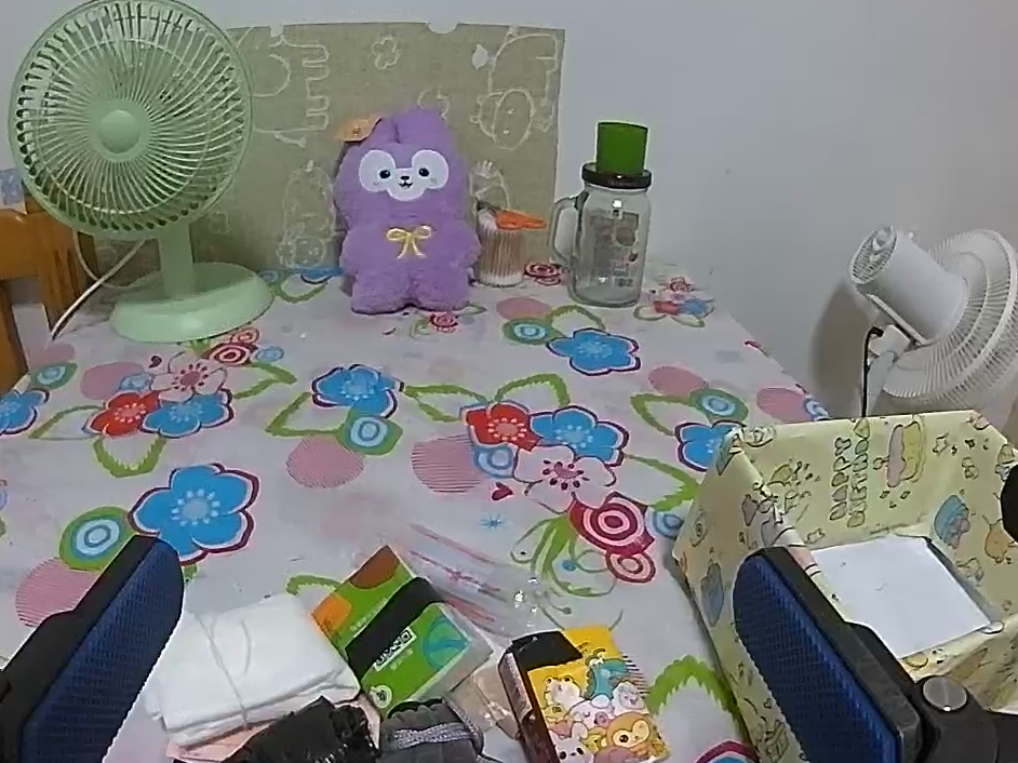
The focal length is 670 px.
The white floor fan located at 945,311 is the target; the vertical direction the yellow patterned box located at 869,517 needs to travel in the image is up.
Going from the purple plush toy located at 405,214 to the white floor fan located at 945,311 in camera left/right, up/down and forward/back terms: 678 mm right, 81 mm down and 50 mm forward.
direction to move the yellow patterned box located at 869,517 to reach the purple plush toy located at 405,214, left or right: left
